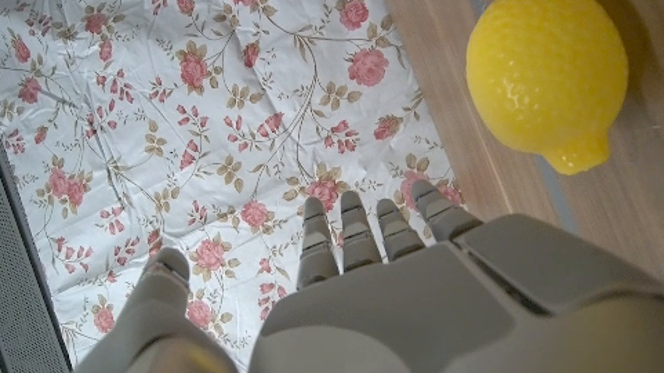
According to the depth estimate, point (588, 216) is 20.8 cm from the camera.
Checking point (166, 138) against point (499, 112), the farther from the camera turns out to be point (166, 138).
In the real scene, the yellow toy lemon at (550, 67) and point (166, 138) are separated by 62.4 cm, point to point.
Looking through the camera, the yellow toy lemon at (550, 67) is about 12.8 cm away.
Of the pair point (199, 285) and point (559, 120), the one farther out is point (199, 285).
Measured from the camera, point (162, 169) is 59.5 cm away.
